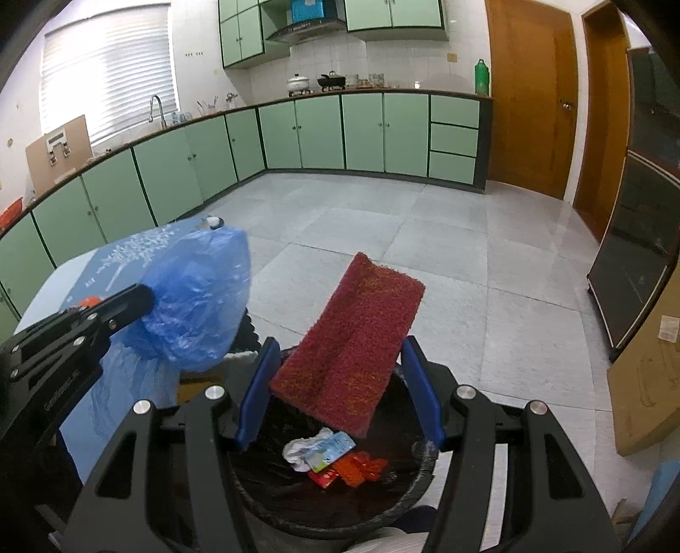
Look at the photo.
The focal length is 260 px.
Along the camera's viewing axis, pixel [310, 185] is 2.03 meters out.
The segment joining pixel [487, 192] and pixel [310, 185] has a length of 1.44 meters.
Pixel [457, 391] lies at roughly 0.07 meters from the camera.
